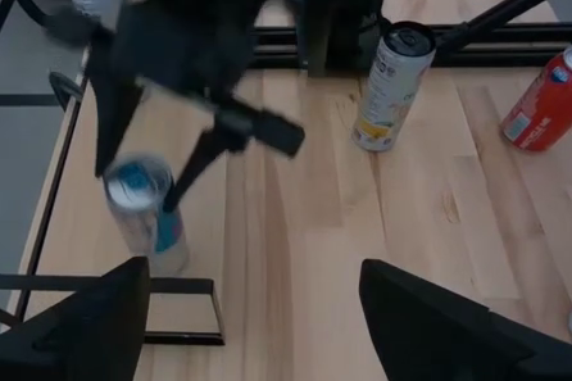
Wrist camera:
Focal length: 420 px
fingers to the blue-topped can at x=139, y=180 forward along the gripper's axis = 19.5cm
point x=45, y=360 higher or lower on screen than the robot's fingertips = lower
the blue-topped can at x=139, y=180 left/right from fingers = left 7.6cm
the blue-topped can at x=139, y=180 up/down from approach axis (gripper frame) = down 2.8cm
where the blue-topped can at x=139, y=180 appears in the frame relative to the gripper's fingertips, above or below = above
